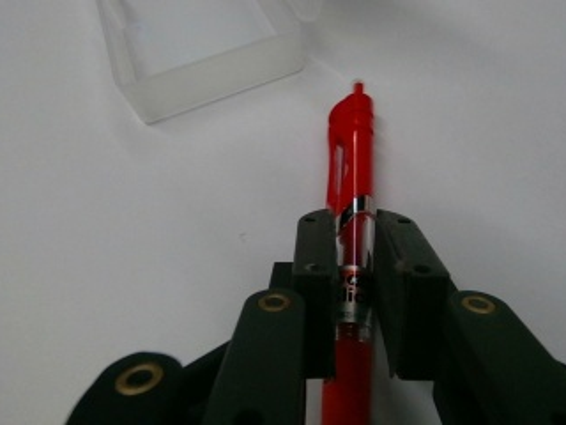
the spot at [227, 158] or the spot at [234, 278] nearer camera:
The spot at [234, 278].
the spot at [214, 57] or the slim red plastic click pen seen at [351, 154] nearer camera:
The slim red plastic click pen seen at [351, 154].
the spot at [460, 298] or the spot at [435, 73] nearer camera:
The spot at [460, 298].
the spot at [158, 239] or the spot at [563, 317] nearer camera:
The spot at [563, 317].
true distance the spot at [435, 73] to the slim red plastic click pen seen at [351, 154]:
7.4 cm.
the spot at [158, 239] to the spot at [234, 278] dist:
3.1 cm.
